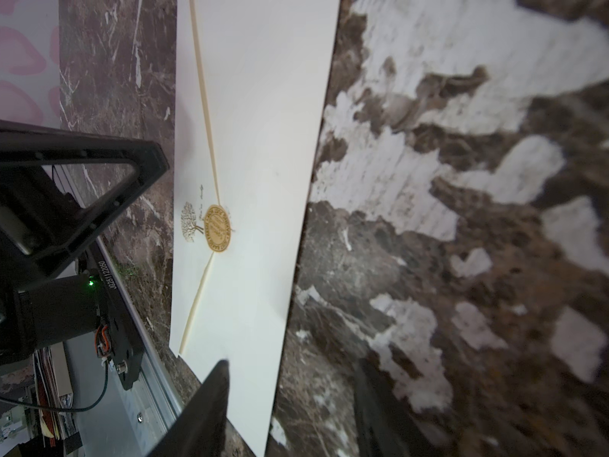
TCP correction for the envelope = left by 0.02 meters, up by 0.10 meters
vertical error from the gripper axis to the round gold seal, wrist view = up by 0.03 meters
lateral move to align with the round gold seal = left by 0.04 meters
